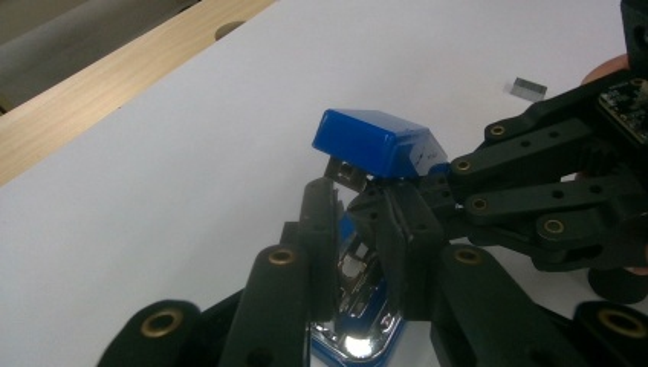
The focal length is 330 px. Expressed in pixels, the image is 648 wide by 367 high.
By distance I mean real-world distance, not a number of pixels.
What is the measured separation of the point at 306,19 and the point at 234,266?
0.257 meters

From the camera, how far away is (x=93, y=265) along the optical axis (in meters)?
0.181

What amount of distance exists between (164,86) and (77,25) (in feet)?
4.314

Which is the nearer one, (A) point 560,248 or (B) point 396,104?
(A) point 560,248

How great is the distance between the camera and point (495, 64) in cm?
28.7

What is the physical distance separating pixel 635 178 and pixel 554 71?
0.227 metres

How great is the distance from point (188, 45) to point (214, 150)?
0.577 feet

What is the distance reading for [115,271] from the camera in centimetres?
17.9

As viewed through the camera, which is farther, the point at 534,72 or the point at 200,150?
the point at 534,72

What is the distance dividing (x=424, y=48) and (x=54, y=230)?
310mm

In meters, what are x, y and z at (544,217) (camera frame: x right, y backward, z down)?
(0.070, -0.104, 0.011)

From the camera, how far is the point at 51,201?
0.667ft

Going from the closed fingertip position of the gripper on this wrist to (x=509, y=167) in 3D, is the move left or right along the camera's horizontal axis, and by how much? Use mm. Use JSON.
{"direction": "right", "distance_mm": 61}

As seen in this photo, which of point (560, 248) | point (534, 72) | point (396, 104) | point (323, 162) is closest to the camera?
point (560, 248)

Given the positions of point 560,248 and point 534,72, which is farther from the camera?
point 534,72

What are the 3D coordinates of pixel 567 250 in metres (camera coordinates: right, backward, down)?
(0.079, -0.106, 0.021)

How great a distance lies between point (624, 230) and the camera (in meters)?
0.097

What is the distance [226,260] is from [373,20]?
0.882ft

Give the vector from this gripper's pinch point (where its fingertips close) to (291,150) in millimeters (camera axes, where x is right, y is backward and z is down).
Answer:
(-32, -116, -30)

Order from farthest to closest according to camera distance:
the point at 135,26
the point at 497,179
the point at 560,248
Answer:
the point at 135,26, the point at 497,179, the point at 560,248

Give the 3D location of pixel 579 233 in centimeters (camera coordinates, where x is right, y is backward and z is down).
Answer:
(7.7, -9.9, 1.5)

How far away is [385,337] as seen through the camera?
0.148 m

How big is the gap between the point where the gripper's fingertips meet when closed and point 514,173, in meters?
0.066

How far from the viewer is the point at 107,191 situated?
0.682ft

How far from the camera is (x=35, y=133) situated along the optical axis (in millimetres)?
267

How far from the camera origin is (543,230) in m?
0.102

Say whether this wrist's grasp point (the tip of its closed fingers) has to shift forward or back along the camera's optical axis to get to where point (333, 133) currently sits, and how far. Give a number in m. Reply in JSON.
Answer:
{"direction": "back", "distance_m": 0.024}
